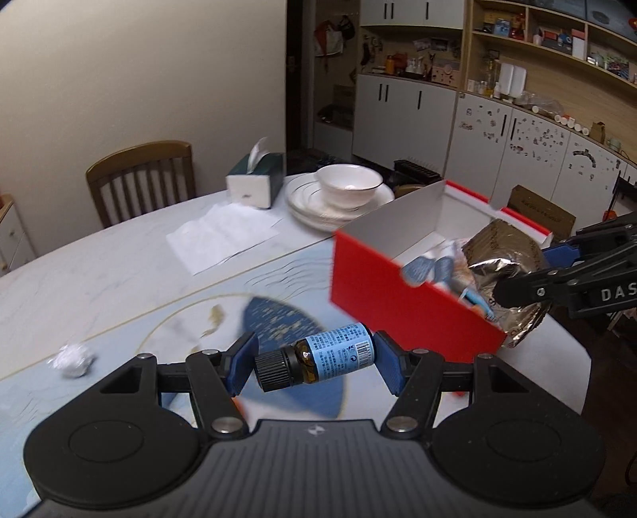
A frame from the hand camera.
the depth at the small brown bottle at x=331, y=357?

Roughly 5.3 inches

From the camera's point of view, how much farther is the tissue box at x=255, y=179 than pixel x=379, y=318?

Roughly 8.5 inches

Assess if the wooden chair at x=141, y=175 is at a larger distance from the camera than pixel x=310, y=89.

No

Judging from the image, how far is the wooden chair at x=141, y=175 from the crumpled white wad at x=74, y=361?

Roughly 40.2 inches

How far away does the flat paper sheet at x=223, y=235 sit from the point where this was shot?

Roughly 19.8 inches

